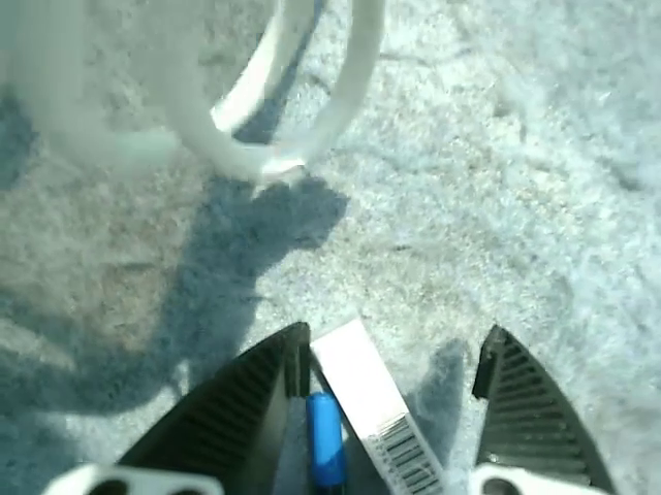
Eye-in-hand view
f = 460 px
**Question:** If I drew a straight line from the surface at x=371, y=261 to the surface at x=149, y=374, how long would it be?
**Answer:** about 7.4 centimeters

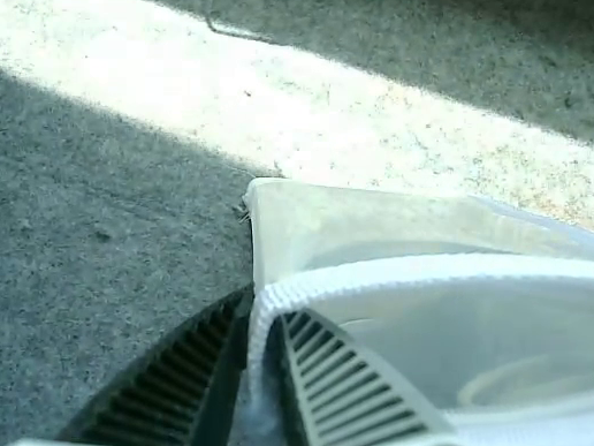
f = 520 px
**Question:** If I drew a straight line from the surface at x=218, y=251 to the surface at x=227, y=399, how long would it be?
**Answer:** about 20.4 centimeters

